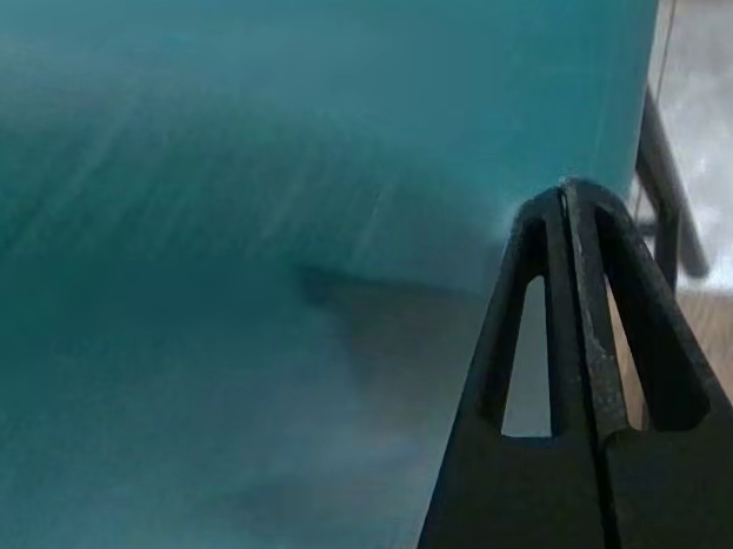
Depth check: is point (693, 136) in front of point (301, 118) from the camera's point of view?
nope

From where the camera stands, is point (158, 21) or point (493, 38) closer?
point (493, 38)

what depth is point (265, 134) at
9.3 inches

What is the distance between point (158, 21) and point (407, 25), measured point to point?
3.9 inches

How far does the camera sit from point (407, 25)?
9.6 inches

